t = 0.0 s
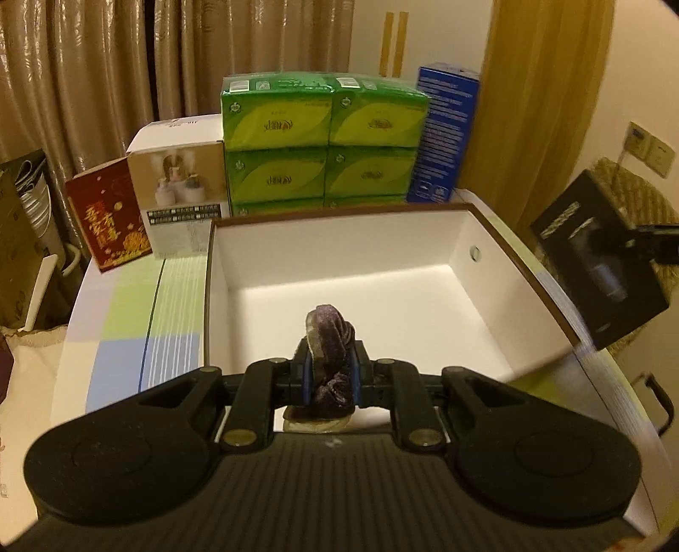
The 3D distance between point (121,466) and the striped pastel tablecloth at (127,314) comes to 39 cm.
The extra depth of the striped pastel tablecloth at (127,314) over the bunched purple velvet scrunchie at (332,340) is 23 cm.
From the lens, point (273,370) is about 10 cm away.
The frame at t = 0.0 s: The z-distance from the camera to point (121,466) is 4 cm.
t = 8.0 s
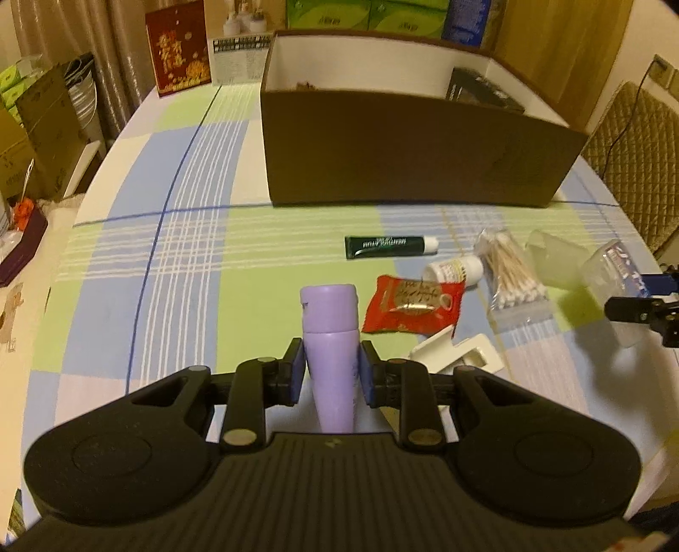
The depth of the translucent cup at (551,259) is 25 cm.
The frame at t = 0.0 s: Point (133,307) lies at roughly 36 cm from the camera.
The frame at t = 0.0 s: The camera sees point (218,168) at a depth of 35 cm.
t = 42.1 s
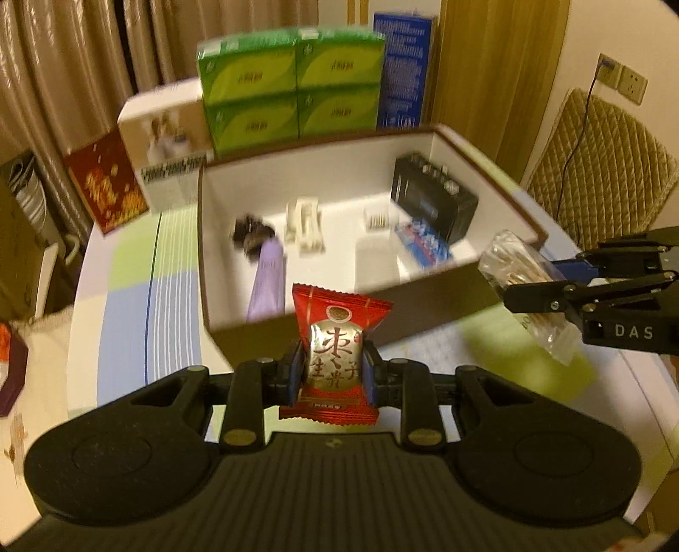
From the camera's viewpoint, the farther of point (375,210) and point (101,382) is point (375,210).
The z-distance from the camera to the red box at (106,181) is 37 cm.
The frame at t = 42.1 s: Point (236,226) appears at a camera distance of 39 cm.
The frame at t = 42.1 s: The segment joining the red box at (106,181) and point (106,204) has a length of 4 cm.
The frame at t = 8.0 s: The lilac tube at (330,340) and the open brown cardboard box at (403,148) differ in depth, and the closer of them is the lilac tube.
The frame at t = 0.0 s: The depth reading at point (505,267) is 34 cm.
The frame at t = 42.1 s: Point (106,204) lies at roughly 39 cm from the camera.
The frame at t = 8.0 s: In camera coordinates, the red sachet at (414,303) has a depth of 21 cm.
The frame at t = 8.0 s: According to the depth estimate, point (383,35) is 34 cm from the camera.
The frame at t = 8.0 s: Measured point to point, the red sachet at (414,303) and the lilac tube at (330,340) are 10 cm apart.
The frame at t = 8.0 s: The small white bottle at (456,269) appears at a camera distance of 23 cm.
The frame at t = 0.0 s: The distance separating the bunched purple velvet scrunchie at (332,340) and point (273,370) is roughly 3 cm.
